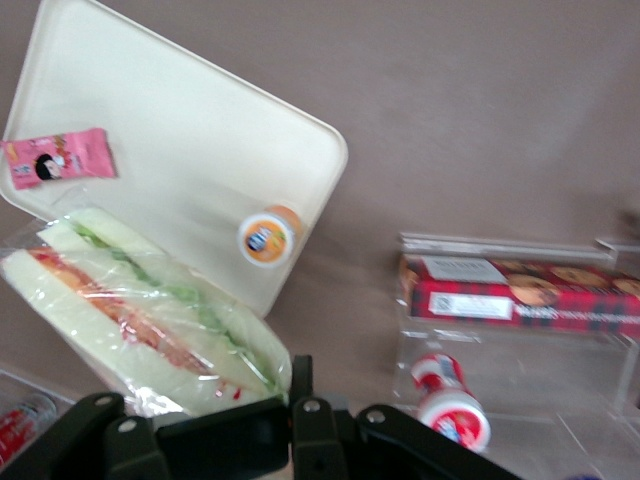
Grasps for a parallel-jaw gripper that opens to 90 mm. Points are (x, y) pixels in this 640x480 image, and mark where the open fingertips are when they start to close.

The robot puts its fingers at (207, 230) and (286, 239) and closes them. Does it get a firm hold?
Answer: No

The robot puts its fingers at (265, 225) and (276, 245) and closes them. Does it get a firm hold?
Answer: No

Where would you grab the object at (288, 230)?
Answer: [[245, 208], [296, 261]]

